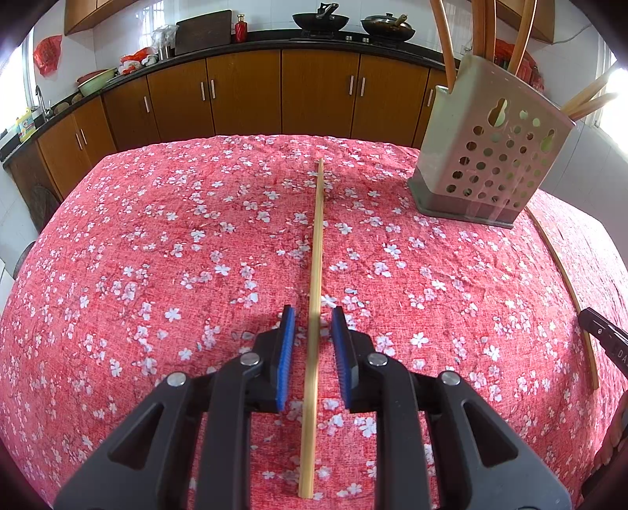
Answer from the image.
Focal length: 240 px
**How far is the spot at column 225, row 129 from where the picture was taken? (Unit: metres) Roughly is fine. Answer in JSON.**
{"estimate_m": 1.15}

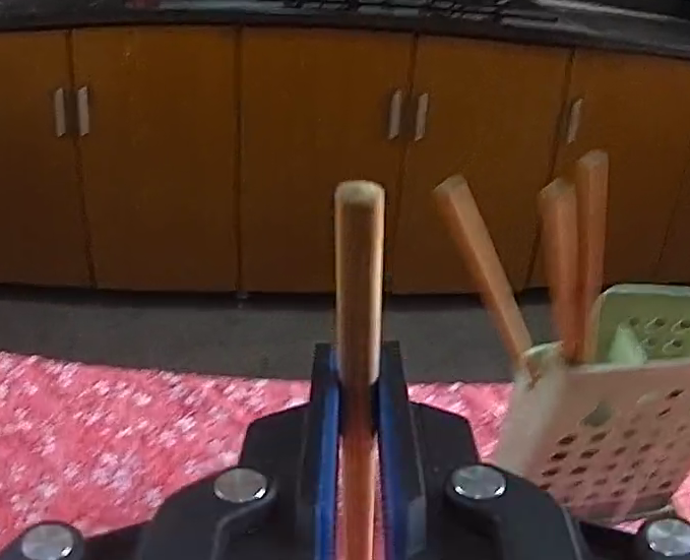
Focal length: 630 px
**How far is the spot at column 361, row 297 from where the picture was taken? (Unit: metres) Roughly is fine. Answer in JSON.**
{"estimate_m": 0.10}

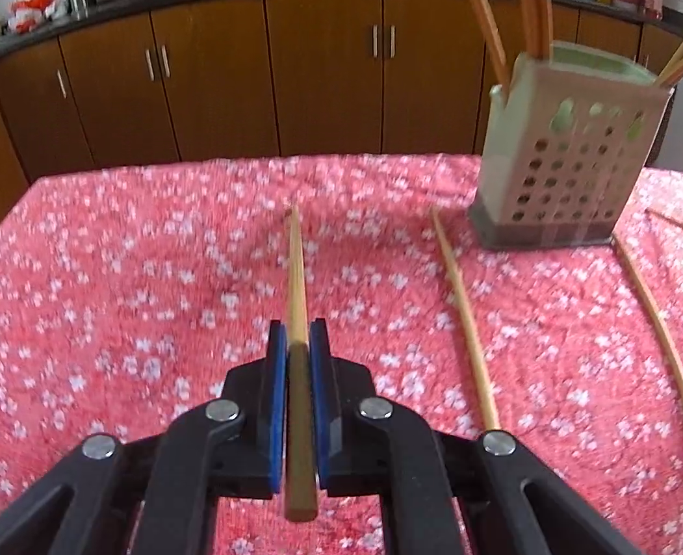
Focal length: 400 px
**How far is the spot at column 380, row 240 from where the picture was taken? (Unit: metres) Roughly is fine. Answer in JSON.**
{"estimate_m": 0.29}

